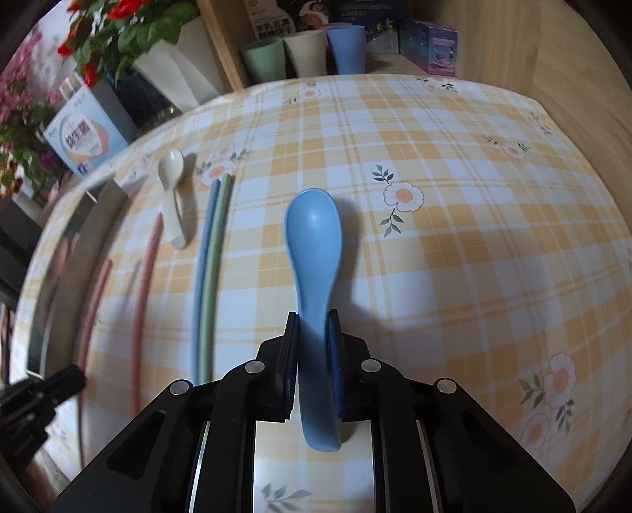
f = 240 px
<question>Quick one: depth of the spot at pixel x=427, y=100? (Unit: centimetres)</question>
<answer>23.7 cm</answer>
<question>From the viewpoint of this shot, is the blue spoon @ x=313, y=245 under 30 cm away?</question>
<answer>Yes</answer>
<question>Which is at a greater distance from the camera, the spot at pixel x=320, y=366 or the spot at pixel x=245, y=238?</question>
<answer>The spot at pixel x=245, y=238</answer>
<question>Is the spot at pixel x=187, y=366 more distant from the camera than 30 cm?</question>
<answer>No</answer>
